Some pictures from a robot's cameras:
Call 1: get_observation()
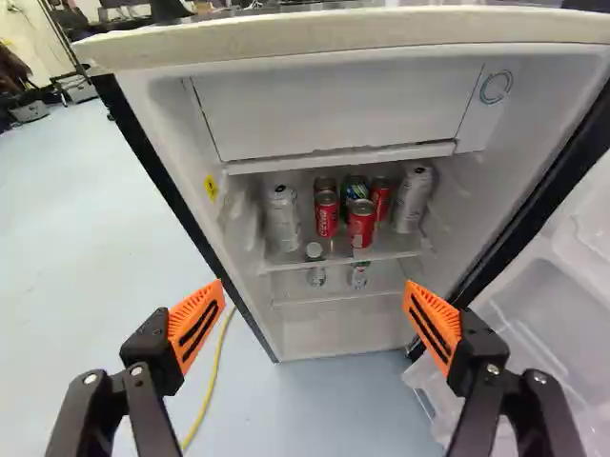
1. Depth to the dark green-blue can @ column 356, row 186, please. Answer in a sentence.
The camera is separated from the dark green-blue can @ column 356, row 186 by 50.0 centimetres.
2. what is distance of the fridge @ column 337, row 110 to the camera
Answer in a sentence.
The camera depth at the fridge @ column 337, row 110 is 27.6 centimetres.
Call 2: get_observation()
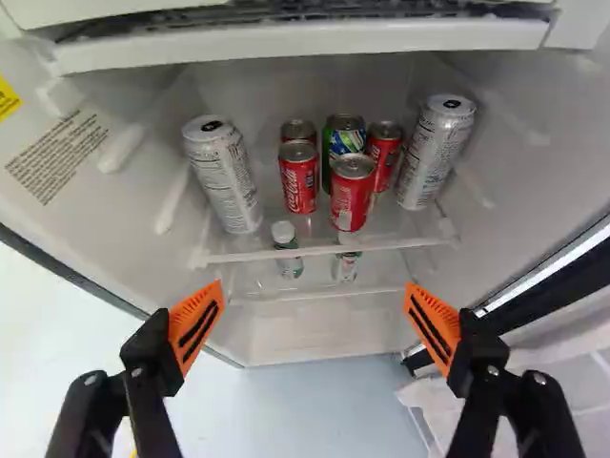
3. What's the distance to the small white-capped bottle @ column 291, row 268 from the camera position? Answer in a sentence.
The small white-capped bottle @ column 291, row 268 has a depth from the camera of 46.6 centimetres.
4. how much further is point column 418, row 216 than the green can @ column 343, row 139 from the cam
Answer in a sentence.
From the camera, point column 418, row 216 is more distant than the green can @ column 343, row 139 by 6.9 centimetres.
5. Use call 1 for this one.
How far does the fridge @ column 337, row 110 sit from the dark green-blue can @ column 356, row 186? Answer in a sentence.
The dark green-blue can @ column 356, row 186 and the fridge @ column 337, row 110 sit about 23.6 centimetres from each other.
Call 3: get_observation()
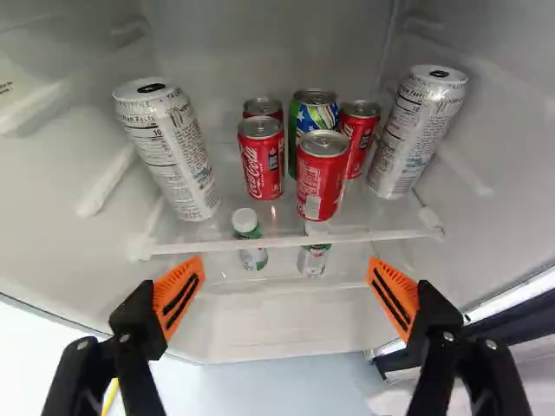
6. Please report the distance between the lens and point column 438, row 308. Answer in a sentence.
The distance between the lens and point column 438, row 308 is 11.6 centimetres.
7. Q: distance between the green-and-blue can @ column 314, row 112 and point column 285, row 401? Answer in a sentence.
Taking depth into account, the green-and-blue can @ column 314, row 112 and point column 285, row 401 are 58.5 centimetres apart.
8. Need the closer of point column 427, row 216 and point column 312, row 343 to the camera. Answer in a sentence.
Out of point column 427, row 216 and point column 312, row 343, closest to the camera is point column 427, row 216.
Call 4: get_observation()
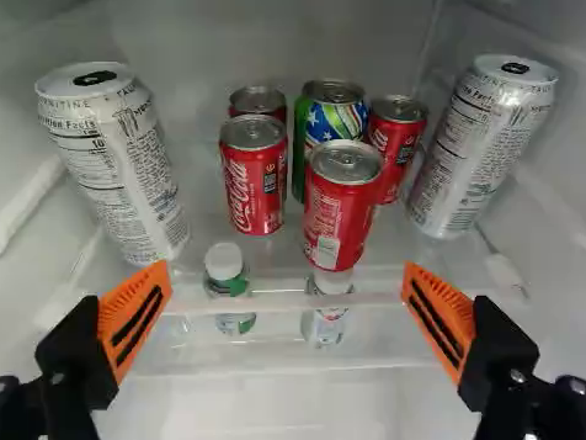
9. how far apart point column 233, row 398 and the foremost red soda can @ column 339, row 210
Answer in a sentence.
The 3D distance between point column 233, row 398 and the foremost red soda can @ column 339, row 210 comes to 46.6 centimetres.
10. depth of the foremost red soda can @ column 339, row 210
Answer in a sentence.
The estimated depth of the foremost red soda can @ column 339, row 210 from the camera is 21.0 centimetres.
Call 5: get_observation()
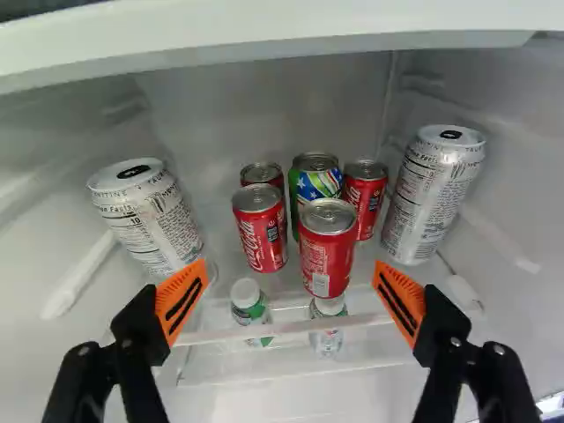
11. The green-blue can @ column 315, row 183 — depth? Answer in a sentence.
In this image, the depth of the green-blue can @ column 315, row 183 is roughly 23.3 centimetres.
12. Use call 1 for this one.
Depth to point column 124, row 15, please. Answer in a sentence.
Relative to the camera, point column 124, row 15 sits at a depth of 309.5 centimetres.
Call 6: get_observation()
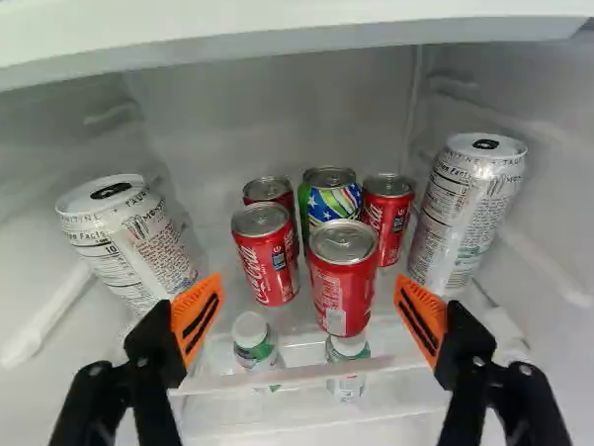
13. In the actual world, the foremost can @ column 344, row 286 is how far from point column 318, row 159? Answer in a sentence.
The distance separating the foremost can @ column 344, row 286 and point column 318, row 159 is roughly 25.6 centimetres.
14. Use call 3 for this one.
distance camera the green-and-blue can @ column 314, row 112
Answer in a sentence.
Looking through the camera, the green-and-blue can @ column 314, row 112 is about 24.9 centimetres away.
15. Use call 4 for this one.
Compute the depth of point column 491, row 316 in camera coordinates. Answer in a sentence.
Looking through the camera, point column 491, row 316 is about 12.7 centimetres away.
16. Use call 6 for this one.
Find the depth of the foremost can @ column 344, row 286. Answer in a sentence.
The estimated depth of the foremost can @ column 344, row 286 from the camera is 17.7 centimetres.
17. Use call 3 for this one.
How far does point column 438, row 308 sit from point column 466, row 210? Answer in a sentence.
As the crow flies, point column 466, row 210 to point column 438, row 308 is 17.8 centimetres.
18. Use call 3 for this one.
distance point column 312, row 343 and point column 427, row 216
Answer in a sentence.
Point column 312, row 343 and point column 427, row 216 are 41.9 centimetres apart.
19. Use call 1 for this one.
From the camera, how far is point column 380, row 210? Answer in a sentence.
Looking through the camera, point column 380, row 210 is about 55.7 centimetres away.
